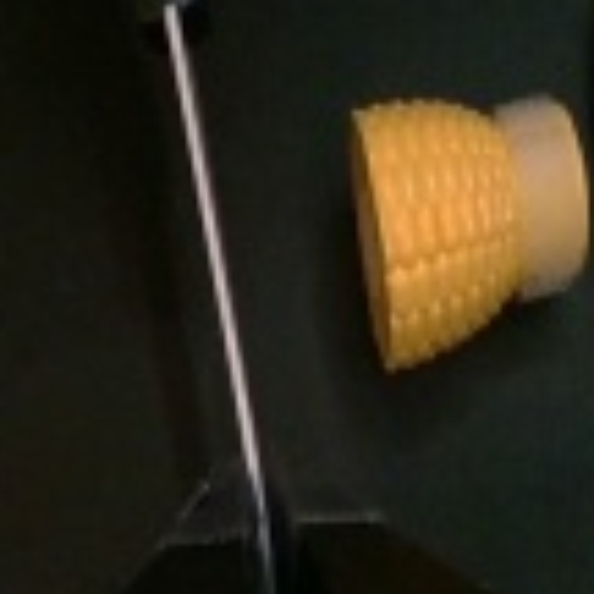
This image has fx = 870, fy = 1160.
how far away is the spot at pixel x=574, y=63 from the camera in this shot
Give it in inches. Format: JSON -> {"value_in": 7.7}
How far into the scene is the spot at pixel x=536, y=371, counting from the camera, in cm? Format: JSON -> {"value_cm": 18.3}
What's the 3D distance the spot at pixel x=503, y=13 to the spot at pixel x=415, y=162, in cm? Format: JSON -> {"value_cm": 4.8}
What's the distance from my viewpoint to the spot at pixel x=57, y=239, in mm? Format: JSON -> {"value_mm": 203}
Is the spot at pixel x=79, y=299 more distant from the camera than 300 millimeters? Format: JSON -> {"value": false}
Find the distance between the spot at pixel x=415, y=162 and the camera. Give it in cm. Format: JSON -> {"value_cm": 17.0}
